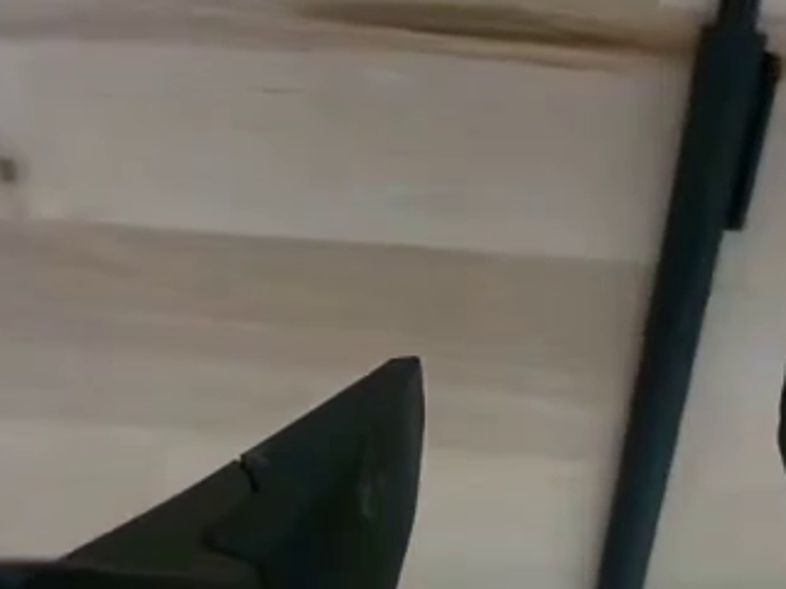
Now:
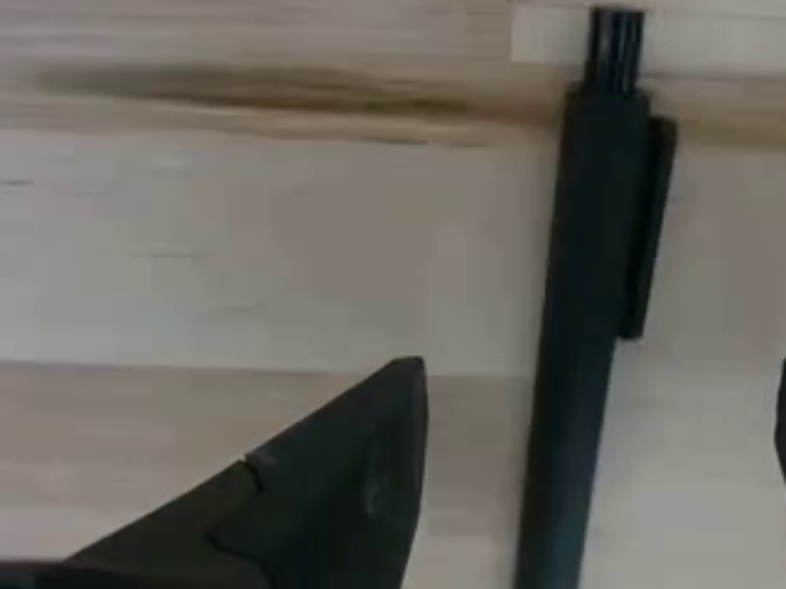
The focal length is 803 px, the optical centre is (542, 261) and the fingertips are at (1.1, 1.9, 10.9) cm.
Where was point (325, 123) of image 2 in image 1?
[510, 50]
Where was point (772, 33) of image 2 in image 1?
out of view
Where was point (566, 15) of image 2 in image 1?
out of view
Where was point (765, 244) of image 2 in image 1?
out of view
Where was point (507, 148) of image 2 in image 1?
[648, 74]
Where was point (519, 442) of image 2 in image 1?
[638, 322]
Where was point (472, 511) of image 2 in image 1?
[599, 378]
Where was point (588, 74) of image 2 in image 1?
[720, 16]
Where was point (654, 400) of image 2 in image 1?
[751, 286]
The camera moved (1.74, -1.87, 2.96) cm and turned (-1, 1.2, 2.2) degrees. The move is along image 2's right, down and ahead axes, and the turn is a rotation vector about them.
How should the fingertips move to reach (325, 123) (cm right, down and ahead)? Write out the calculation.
In image 1: (510, 50)
Lens distortion: small
Without the rotation = (510, 50) rotated by (1, -1.2, -2.2) degrees = (485, 36)
Shift in x = 485 - 325 = 160 px
Pixels from centre = 485 - 542 = -57 px
Depth = (focal length * move right - pixels from centre * move ahead) / shift = (803 * 1.74 - (-57) * 2.96) / 160 = (1397.22 - (-168.72)) / 160 = 1565.94 / 160 = 9.8 cm
Right of the camera = (x - centre x) * depth / focal length = (325 - 542) * 9.8 / 803 = -2.6 cm
Down from the camera = (y - centre y) * depth / focal length = (123 - 261) * 9.8 / 803 = -1.7 cm
Offset = (right, down, depth) - fingertips = (-2.6, -1.7, 9.8) - (1.1, 1.9, 10.9) = (-3.7, -3.6, -1.1) cm
Between the fingers? no
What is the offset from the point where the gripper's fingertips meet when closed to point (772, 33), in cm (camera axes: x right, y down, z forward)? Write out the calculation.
In image 1: out of view, so can't triangulate
Depth: about 9.2 cm
Right of the camera = (x - centre x) * depth / focal length = (772 - 542) * 9.2 / 803 = 2.6 cm
Down from the camera = (y - centre y) * depth / focal length = (33 - 261) * 9.2 / 803 = -2.6 cm
Offset = (right, down, depth) - fingertips = (2.6, -2.6, 9.2) - (1.1, 1.9, 10.9) = (1.5, -4.5, -1.7) cm
Between the fingers? no
